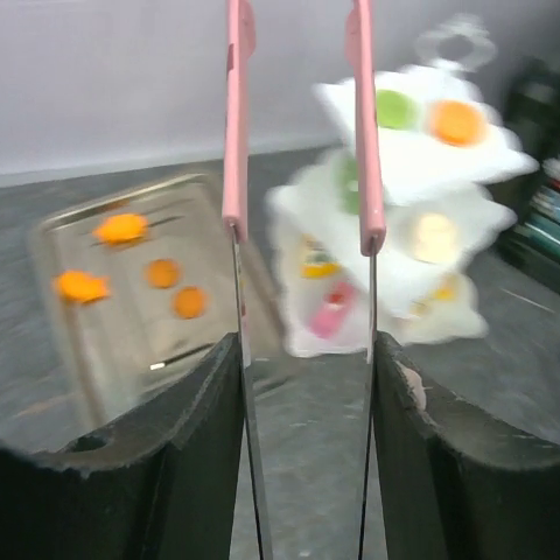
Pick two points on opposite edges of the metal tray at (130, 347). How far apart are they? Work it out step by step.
Actual size ≈ 22.7 cm
Edge pixels: (52, 326), (233, 270)
Size in the image = sqrt((233 - 52)^2 + (326 - 270)^2) = 189 px
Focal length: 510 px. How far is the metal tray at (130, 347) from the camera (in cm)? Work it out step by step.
Depth = focal length * actual size / size in the image = 510 * 22.7 / 189 = 61.3 cm
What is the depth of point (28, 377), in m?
0.579
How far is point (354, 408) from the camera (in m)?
0.587
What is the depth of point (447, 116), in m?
0.449
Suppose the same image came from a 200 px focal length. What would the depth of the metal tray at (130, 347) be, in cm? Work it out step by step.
Depth = focal length * actual size / size in the image = 200 * 22.7 / 189 = 24.0 cm
